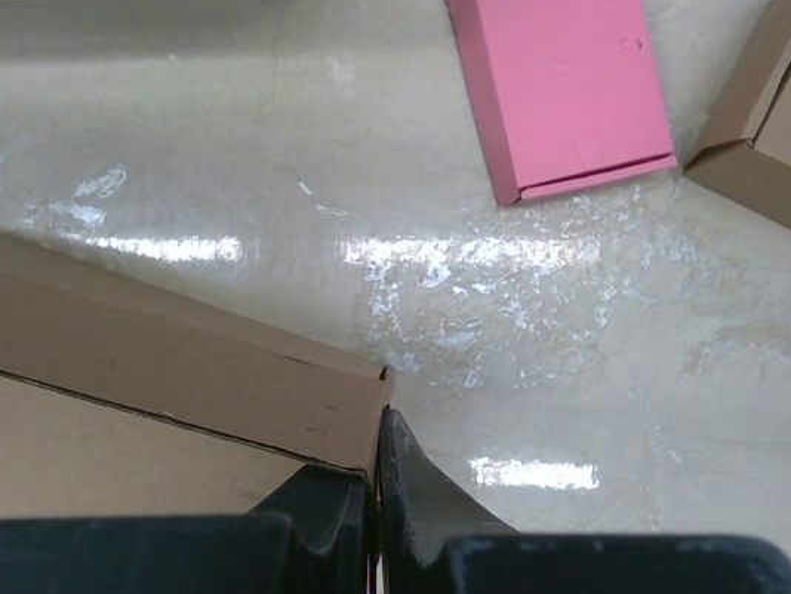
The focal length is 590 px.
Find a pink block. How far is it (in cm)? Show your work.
Position in the image: (563, 82)
Edge pixels: (469, 96), (653, 57)
Size in the image = sqrt((653 - 469)^2 + (96 - 57)^2) = 188 px
Real size: about 9.2 cm
Distance = focal length * real size / size in the image = 590 * 9.2 / 188 = 28.9 cm
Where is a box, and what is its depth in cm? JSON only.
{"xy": [771, 144], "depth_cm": 25.5}
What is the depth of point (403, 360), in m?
0.332
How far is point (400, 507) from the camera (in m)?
0.083
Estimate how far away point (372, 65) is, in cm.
32.0
